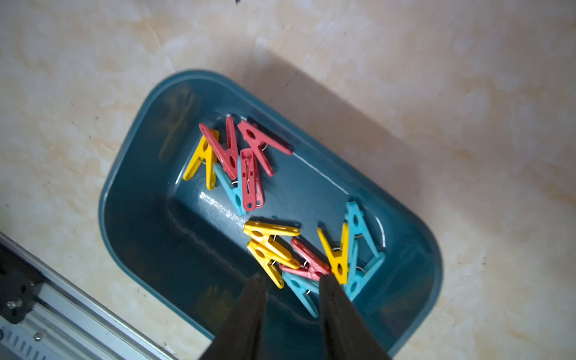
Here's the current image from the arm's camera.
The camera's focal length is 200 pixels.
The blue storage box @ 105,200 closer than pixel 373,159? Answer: yes
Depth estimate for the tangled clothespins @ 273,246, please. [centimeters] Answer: about 20.4 cm
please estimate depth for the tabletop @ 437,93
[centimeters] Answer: about 18.7 cm
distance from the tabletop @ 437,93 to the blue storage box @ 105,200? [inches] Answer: about 11.7 in
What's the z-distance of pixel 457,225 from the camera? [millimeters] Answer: about 197 mm
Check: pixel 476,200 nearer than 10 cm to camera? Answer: no
